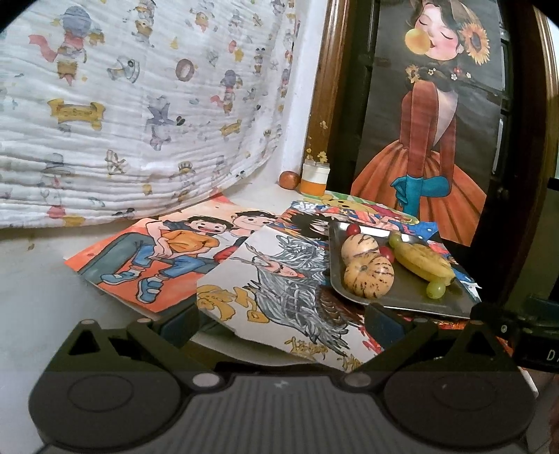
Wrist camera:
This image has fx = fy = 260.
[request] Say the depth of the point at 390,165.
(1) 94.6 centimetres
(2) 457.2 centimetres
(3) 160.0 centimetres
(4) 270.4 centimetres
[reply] 1
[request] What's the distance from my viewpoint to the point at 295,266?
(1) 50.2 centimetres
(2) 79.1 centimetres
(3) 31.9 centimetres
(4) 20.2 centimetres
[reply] 3
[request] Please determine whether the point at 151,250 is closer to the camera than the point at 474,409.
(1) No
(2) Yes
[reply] 1
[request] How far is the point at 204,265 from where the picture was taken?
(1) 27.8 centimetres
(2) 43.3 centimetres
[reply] 1
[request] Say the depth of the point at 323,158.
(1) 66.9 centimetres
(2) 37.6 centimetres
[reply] 1
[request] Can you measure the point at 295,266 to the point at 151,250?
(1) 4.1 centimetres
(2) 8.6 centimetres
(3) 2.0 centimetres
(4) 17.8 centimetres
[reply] 4
